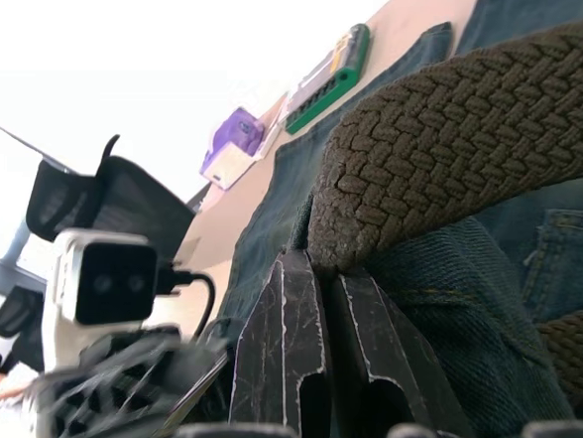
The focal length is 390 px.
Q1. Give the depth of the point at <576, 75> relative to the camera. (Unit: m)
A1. 0.078 m

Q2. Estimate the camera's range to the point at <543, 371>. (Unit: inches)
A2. 4.0 in

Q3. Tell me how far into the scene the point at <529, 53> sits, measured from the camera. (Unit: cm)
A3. 8.0 cm

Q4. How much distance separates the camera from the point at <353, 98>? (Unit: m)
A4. 0.446 m

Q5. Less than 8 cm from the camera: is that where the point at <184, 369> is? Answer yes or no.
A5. no

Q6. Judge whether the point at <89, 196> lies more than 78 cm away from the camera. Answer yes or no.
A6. yes

